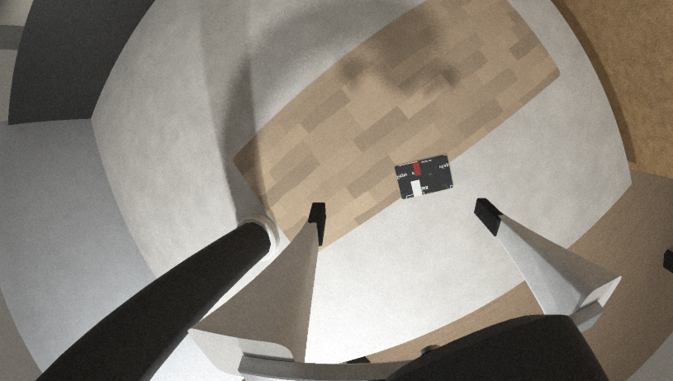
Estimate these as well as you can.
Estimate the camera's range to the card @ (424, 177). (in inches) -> approximately 14.3 inches
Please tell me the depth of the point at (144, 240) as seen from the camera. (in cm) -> approximately 56.7 centimeters
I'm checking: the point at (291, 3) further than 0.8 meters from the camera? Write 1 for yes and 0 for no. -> 0
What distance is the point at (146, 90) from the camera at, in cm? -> approximately 46.7 centimeters
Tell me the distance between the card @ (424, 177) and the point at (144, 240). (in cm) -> approximately 76.2 centimeters
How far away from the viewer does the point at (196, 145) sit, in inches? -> approximately 17.8 inches
